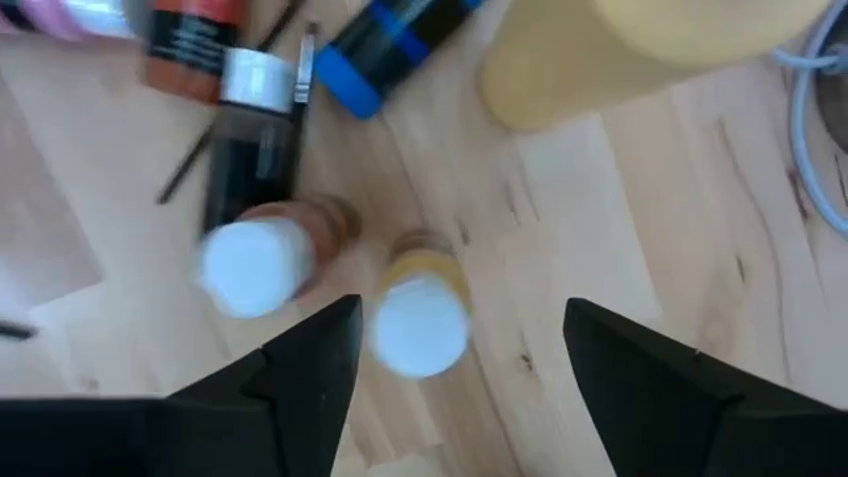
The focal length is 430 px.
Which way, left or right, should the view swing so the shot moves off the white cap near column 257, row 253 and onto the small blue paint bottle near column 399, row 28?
right

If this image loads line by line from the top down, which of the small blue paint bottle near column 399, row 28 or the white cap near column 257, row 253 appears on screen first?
the small blue paint bottle

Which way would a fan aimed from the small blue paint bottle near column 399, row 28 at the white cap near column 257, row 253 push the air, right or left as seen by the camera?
left

